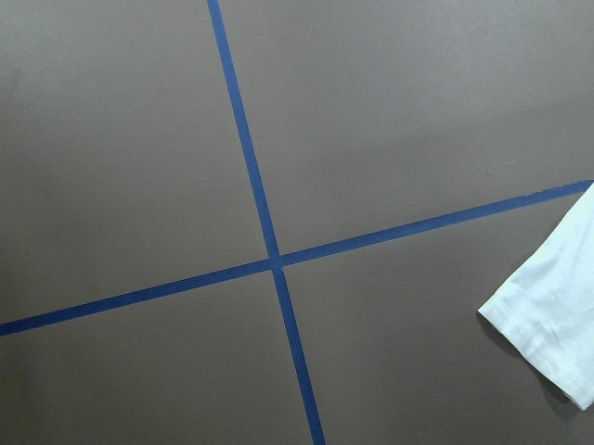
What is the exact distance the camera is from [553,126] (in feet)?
1.302

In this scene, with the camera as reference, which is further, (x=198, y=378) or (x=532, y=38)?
(x=532, y=38)

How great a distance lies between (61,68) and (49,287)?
0.201m

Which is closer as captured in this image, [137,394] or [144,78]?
[137,394]

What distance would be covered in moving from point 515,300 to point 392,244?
116mm

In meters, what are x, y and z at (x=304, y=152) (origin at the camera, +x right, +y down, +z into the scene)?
(0.007, -0.066, 0.390)

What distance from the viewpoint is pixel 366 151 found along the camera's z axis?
39.1 centimetres

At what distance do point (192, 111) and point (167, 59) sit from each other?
56 millimetres

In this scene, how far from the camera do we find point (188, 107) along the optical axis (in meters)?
0.394

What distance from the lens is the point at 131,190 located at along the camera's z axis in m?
0.383

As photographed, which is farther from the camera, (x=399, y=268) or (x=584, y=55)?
(x=584, y=55)

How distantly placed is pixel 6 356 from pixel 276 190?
26.9 centimetres

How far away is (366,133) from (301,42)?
4.20 inches

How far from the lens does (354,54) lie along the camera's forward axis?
0.403 metres

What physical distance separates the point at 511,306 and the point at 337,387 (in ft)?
0.543

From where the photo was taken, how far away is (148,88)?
1.298 ft

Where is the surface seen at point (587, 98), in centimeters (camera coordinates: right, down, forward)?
(27.1, -11.8, 40.1)

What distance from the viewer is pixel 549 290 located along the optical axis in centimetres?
37.6

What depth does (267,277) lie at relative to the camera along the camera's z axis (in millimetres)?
376

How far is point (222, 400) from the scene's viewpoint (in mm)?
362

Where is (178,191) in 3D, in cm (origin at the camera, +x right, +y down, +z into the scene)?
(-10.6, -3.0, 38.4)
